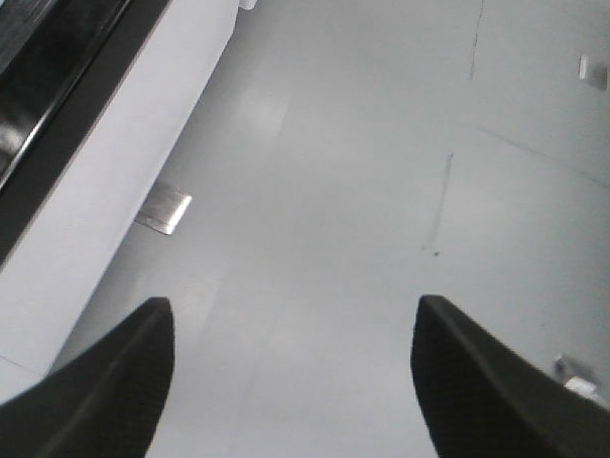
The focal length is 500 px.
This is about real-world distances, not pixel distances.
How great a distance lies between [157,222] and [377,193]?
1.945 ft

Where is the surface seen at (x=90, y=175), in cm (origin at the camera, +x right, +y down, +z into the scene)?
(-21.3, -5.4, 49.0)

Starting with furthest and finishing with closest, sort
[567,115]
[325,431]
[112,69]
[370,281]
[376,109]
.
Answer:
[567,115] > [376,109] > [370,281] > [325,431] > [112,69]

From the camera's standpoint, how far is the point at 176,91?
0.719 metres

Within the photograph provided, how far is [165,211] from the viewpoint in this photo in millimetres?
1189

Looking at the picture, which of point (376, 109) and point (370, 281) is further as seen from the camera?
point (376, 109)

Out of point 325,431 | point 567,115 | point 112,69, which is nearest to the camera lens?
point 112,69

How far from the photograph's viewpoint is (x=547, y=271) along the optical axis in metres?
1.461

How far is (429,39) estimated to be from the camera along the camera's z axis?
1640 mm

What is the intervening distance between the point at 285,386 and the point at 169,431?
0.855 ft

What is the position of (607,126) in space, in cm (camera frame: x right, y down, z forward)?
(104.7, -35.6, 174.0)

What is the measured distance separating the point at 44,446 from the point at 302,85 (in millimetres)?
1435

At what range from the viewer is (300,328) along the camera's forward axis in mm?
1196

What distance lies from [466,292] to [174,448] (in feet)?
2.682

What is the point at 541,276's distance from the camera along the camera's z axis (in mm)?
1448

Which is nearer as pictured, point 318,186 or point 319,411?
point 319,411

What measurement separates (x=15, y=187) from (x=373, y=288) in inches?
41.43

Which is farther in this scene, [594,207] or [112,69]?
[594,207]

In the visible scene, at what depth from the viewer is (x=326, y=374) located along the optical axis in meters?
1.180

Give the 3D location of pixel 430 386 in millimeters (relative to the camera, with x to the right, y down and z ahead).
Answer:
(27, 35, 112)

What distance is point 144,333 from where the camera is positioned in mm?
96

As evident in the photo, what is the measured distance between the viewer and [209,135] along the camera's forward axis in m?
1.284

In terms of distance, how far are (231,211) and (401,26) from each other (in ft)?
2.925
